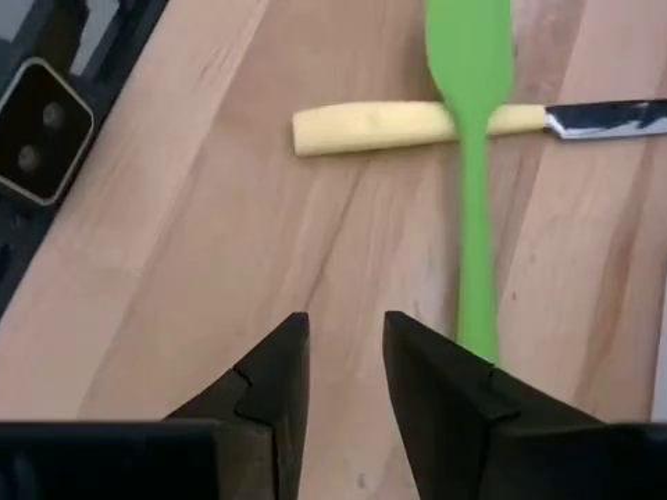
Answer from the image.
<question>So how far away from us is the spot at pixel (131, 347) in this picture (millimeters)?</question>
<answer>155</answer>
<question>So how far away from us is the spot at pixel (316, 381) in this picture (millimeters)?</question>
<answer>159</answer>
<question>So how far away from us is the spot at pixel (282, 77) in this picture (millimeters)?</question>
<answer>182</answer>
<question>So how far away from us is the spot at pixel (268, 170) in this picture (millimeters)?</question>
<answer>173</answer>
